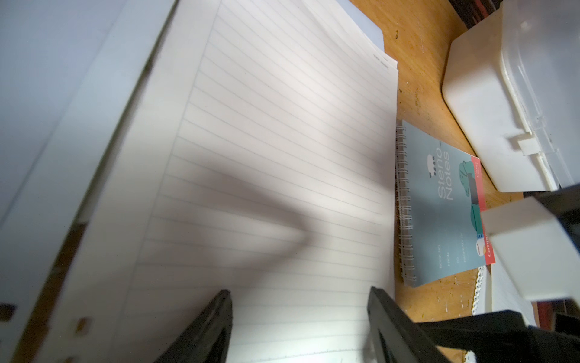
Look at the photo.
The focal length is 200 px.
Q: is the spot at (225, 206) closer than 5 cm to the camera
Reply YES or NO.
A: NO
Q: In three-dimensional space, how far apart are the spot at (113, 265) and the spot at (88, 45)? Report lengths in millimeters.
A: 85
